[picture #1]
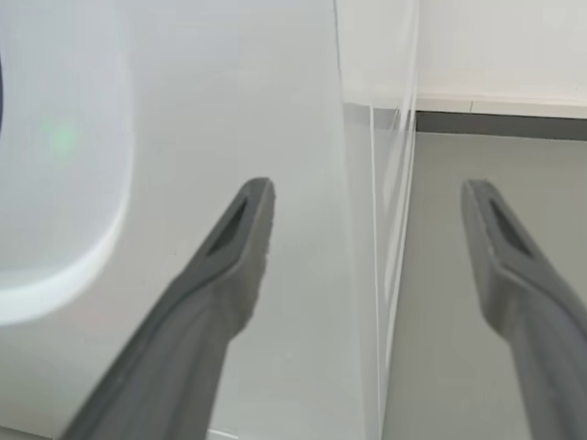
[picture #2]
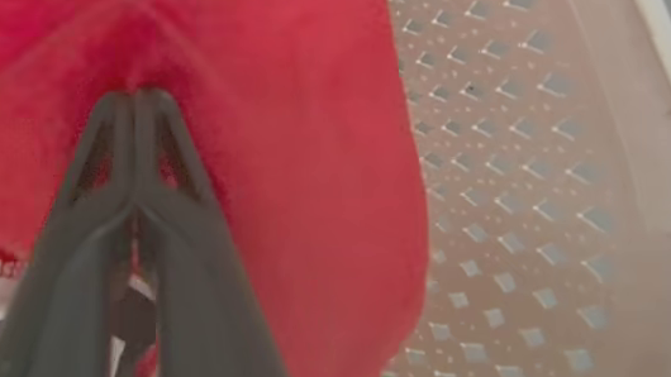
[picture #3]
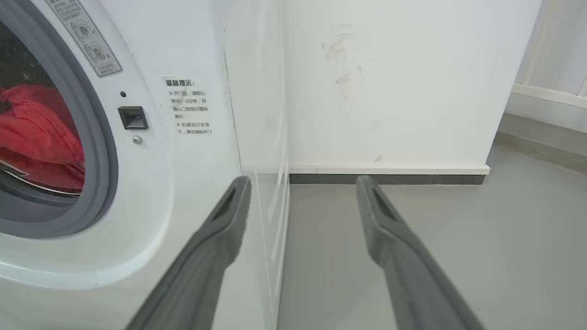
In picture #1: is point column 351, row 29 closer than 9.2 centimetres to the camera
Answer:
No.
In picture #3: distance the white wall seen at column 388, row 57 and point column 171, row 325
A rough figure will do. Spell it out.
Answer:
Eighty-two centimetres.
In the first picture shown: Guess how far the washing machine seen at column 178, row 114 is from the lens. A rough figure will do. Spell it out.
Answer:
Sixteen centimetres.
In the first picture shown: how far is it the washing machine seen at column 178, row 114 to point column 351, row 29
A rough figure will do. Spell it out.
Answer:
Six centimetres.
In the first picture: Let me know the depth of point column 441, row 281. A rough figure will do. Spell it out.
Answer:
Sixty centimetres.
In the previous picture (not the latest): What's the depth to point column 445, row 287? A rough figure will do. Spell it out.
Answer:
Twenty-six centimetres.
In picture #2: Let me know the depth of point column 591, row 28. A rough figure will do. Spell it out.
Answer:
Twenty centimetres.
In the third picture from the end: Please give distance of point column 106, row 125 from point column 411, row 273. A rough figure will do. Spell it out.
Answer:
Forty-eight centimetres.
